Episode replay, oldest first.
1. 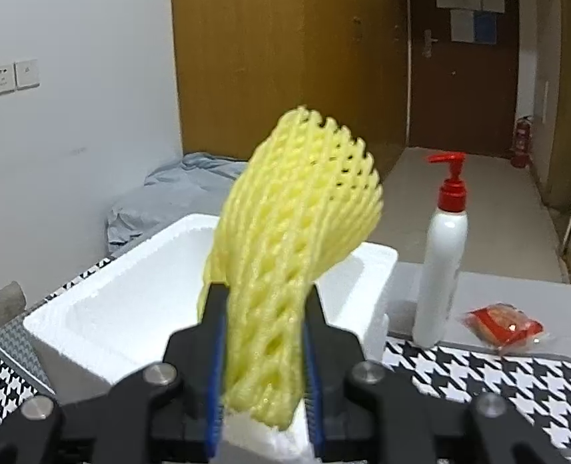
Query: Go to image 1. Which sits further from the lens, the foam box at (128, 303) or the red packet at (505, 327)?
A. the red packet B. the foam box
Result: A
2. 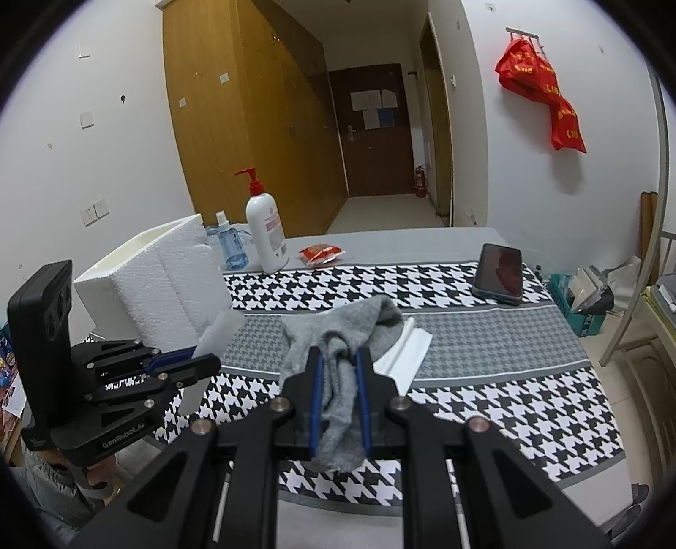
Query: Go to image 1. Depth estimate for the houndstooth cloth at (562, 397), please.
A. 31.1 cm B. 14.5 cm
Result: A
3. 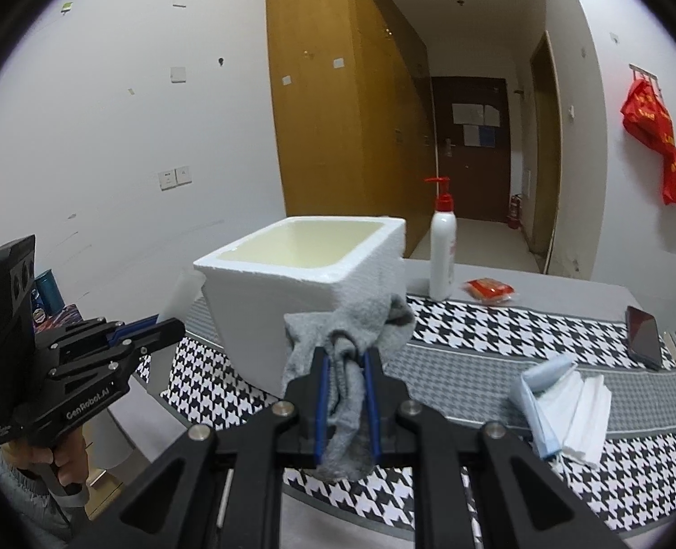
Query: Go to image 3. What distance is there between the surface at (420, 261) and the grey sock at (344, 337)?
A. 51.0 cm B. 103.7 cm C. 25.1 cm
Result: A
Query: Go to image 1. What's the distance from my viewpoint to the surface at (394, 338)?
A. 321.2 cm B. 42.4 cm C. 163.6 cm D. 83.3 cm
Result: B
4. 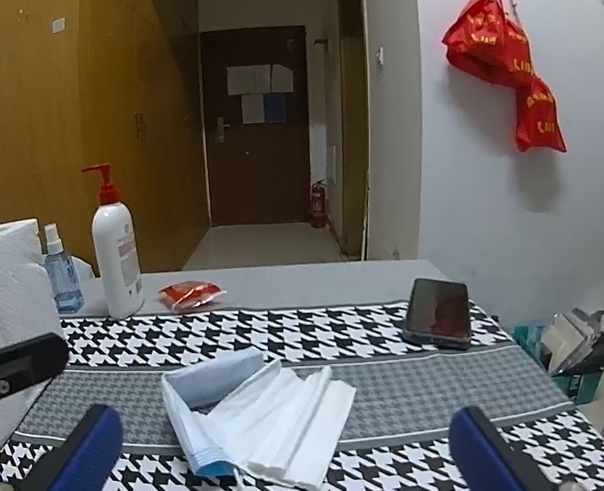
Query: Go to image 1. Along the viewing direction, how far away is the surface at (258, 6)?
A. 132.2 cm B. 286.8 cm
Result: A
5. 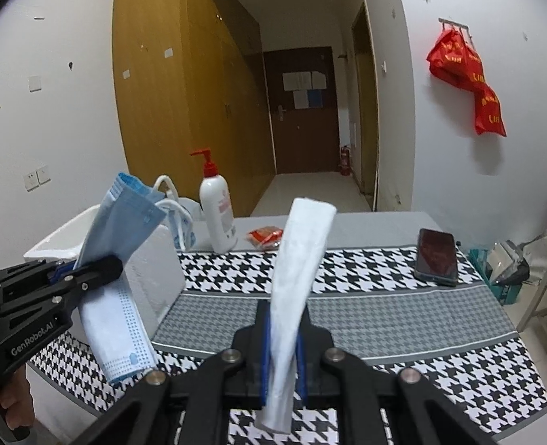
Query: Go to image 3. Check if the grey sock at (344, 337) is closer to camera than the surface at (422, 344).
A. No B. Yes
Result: B
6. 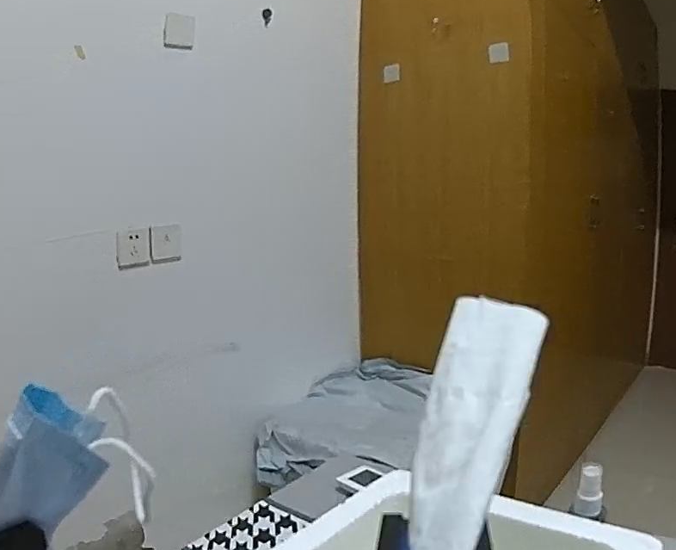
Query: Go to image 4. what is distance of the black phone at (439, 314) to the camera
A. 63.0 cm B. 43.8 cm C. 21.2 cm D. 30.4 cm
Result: B
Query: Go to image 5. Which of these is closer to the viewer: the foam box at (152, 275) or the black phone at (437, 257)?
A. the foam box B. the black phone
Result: A
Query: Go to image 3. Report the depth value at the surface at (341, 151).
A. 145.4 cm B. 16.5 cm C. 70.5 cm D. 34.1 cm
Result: A
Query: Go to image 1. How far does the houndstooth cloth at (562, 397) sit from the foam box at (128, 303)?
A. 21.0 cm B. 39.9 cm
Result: B
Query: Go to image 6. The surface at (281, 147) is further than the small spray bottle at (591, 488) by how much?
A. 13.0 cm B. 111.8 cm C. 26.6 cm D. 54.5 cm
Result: B
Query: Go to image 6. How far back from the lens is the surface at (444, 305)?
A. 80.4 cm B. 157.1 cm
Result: B
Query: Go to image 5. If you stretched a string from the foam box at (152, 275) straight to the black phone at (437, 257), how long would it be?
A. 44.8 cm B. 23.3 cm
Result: A
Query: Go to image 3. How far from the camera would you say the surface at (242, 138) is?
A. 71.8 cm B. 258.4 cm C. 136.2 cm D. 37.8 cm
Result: C
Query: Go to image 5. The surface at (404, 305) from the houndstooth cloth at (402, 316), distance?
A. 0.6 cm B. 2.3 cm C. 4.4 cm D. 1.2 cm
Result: B
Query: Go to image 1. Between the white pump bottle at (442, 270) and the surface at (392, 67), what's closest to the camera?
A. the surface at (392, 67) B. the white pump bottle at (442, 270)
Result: B
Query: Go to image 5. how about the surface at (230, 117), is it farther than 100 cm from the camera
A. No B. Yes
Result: B
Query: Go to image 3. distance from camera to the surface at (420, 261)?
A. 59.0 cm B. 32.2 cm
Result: A
